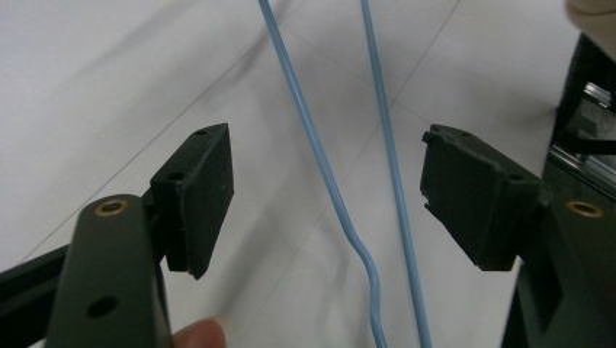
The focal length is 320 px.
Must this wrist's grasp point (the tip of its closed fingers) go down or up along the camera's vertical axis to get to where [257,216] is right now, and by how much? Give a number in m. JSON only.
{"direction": "down", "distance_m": 0.026}

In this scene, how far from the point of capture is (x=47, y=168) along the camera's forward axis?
0.14m

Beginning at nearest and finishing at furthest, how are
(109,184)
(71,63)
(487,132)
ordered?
(109,184)
(71,63)
(487,132)

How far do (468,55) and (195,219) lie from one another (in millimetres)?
242

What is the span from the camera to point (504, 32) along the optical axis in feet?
0.85

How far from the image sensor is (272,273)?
0.15 m

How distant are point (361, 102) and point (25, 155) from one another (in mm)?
177

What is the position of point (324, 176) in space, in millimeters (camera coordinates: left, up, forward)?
(-9, -1, 173)

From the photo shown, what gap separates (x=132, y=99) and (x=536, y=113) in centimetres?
26.8

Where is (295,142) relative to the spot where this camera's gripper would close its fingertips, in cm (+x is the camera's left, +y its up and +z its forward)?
(1.2, 1.3, 7.0)

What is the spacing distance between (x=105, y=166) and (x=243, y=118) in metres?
0.07

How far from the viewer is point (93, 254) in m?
0.06

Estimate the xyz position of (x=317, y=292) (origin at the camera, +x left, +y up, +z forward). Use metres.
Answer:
(-0.004, -0.055, 0.147)

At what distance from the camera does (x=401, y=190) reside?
0.585ft

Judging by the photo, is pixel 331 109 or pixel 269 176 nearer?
pixel 269 176

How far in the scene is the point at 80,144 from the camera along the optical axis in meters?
0.15

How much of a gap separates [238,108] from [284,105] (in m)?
0.03

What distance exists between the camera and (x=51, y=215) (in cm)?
13.6

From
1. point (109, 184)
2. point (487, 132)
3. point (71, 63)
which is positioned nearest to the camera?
point (109, 184)

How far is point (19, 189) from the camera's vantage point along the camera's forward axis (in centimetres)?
13.8

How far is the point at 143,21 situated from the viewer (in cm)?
18.9

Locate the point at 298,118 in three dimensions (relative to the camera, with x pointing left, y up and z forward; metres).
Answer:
(0.006, 0.033, 0.185)

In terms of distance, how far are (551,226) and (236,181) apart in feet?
0.42

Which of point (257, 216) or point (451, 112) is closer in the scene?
point (257, 216)

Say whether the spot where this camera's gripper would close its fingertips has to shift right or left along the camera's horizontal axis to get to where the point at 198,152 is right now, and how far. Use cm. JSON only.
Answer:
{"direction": "left", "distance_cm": 3.5}

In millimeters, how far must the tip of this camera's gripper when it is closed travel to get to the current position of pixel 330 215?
63

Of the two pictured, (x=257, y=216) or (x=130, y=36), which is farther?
(x=130, y=36)
